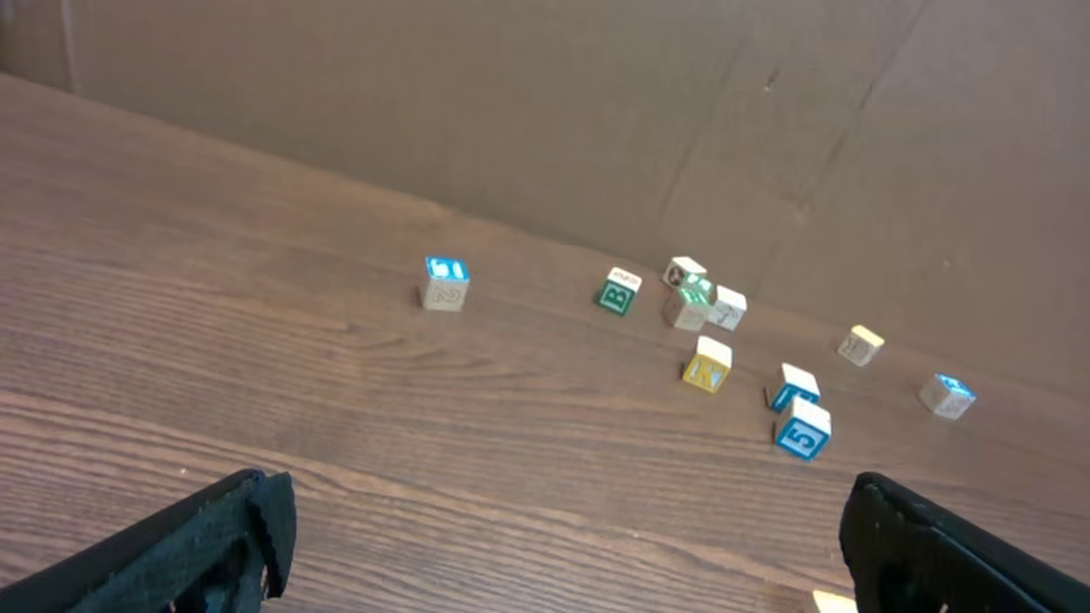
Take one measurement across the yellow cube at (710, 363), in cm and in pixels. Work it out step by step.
True span ≈ 3.9 cm
Endpoints: (700, 386), (719, 343)
Apparent span = √((719 − 700)² + (386 − 343)²) = 47 px
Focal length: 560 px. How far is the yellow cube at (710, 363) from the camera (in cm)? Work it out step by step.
Depth = focal length × true span / apparent span = 560 × 3.9 / 47 = 46.5 cm
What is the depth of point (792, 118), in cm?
55.9
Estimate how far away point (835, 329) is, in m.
0.656
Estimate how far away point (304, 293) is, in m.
0.396
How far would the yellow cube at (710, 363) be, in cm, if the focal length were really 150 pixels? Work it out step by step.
Depth = focal length × true span / apparent span = 150 × 3.9 / 47 = 12.4 cm
